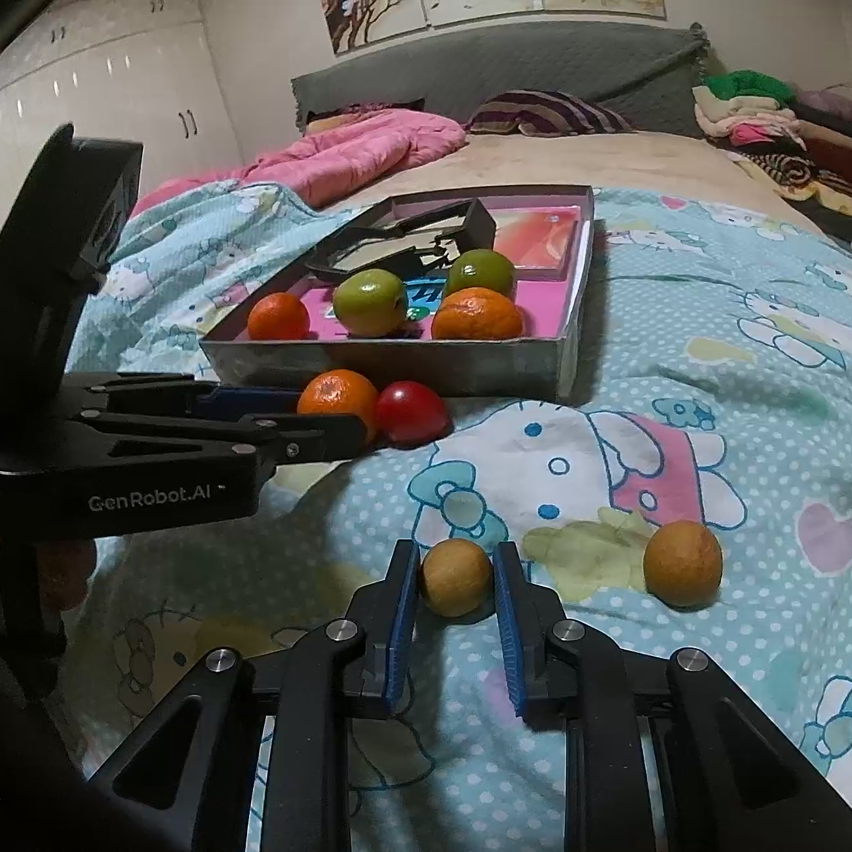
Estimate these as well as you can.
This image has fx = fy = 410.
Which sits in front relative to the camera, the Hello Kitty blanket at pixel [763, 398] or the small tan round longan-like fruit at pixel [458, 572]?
small tan round longan-like fruit
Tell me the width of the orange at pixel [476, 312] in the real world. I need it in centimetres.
3.6
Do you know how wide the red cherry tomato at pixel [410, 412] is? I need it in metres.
0.029
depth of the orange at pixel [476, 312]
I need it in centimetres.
16.0
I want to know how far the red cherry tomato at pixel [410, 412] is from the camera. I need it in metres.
0.162
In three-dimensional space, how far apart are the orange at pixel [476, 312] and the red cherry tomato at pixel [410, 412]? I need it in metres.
0.049
